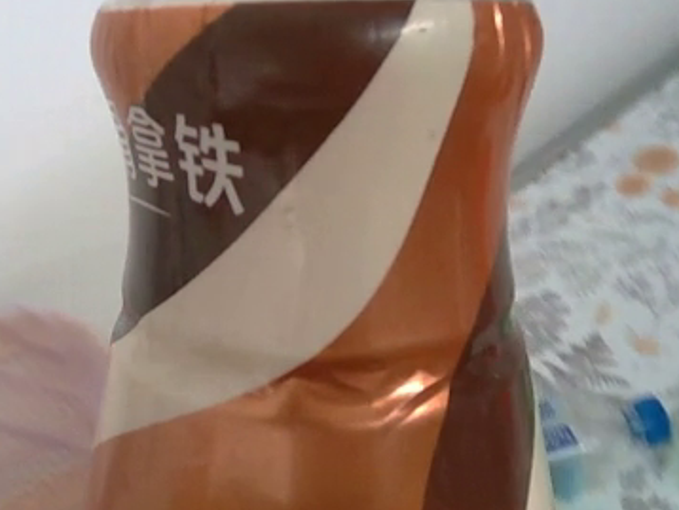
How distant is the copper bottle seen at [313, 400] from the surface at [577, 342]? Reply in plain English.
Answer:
57.2 cm or so.
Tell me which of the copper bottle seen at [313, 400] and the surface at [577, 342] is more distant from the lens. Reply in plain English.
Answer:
The surface at [577, 342] is the farther one.
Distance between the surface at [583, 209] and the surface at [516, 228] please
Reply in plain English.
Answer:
I'd say 6.1 cm.
